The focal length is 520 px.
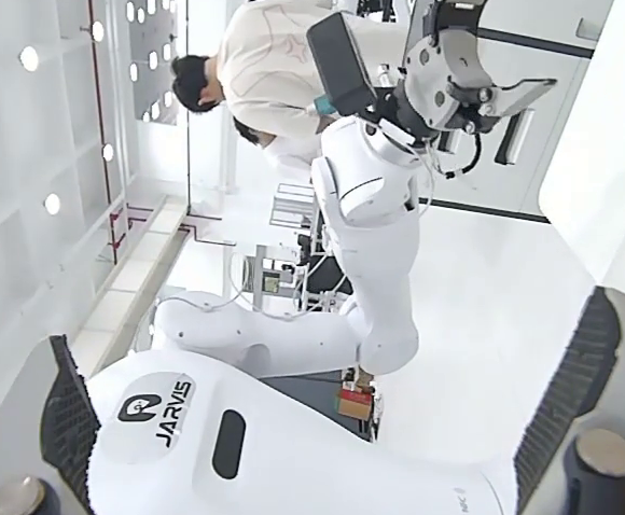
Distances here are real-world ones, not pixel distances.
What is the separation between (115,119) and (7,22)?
179.2 centimetres

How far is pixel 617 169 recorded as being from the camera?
0.662 metres

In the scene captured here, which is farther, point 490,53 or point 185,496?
point 490,53

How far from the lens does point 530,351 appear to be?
8.086ft

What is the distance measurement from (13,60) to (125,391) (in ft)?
17.882

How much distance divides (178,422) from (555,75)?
3.135 ft

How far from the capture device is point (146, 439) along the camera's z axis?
0.384 metres

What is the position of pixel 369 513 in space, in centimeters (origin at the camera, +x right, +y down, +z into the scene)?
(4.3, 21.9, 41.9)

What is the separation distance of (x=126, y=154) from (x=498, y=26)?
20.797 feet

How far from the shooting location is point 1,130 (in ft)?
15.716

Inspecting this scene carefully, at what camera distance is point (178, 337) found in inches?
24.03

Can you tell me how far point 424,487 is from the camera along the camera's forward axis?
461mm

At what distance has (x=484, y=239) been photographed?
131.22 inches

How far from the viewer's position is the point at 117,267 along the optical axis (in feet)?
21.381

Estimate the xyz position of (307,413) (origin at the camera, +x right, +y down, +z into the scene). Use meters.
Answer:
(-0.011, 0.157, 0.508)

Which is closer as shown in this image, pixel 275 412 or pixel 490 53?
pixel 275 412

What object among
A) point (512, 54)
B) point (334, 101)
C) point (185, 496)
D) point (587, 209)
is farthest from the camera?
point (512, 54)

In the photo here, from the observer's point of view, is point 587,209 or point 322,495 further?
point 587,209

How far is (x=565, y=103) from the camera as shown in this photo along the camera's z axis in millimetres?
1027

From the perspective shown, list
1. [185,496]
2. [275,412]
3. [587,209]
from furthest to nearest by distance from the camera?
1. [587,209]
2. [275,412]
3. [185,496]

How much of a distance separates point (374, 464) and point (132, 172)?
22.751 feet

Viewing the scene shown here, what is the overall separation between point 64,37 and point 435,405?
201.81 inches

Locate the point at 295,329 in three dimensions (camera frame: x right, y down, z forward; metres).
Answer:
(-0.030, 0.095, 0.669)
